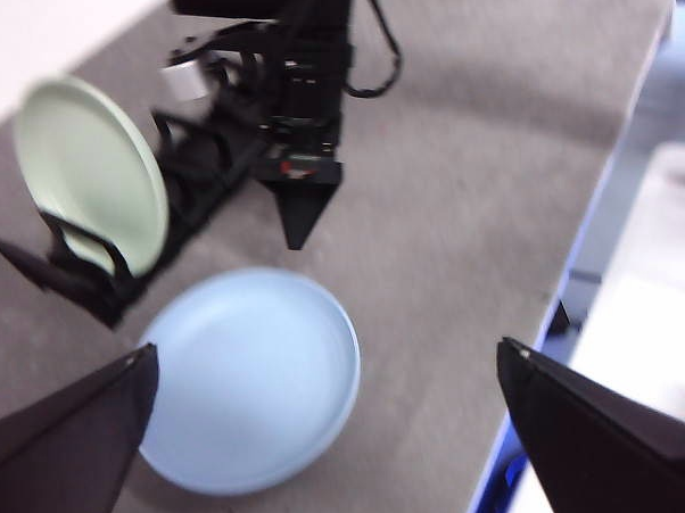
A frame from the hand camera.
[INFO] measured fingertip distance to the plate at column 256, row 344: 0.355 m
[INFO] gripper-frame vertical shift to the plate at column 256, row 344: 0.174 m down
